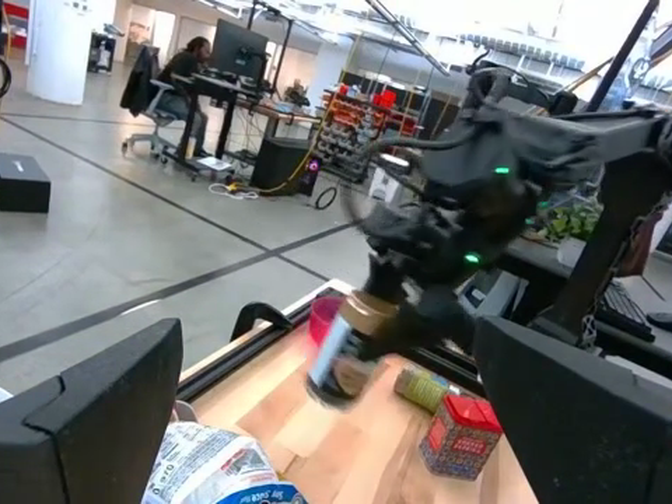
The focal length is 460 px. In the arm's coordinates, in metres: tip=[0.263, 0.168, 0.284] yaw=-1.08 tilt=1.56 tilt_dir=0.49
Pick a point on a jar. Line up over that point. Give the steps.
Jar: pixel (336, 349)
Spot straight below the gripper: below the picture
Error right in the picture ~ 0.080 m
Error up in the picture ~ 0.283 m
Picture right, in the arm's axes = (cos(yaw), sin(yaw)) = (cos(-1.08), sin(-1.08)) = (0.471, -0.882)
Picture up, in the arm's axes = (-sin(yaw), cos(yaw)) = (0.882, 0.471)
Move = error right * picture right + error up * picture up = 0.080 * (0.471, -0.882) + 0.283 * (0.882, 0.471) = (0.287, 0.063) m
Goal = tip + move = (0.263, 0.168) + (0.287, 0.063) = (0.550, 0.231) m
Distance to move = sqrt(0.287**2 + 0.063**2) = 0.294 m
Lined up to begin with (within 0.02 m)? 0.294 >= 0.02, so no
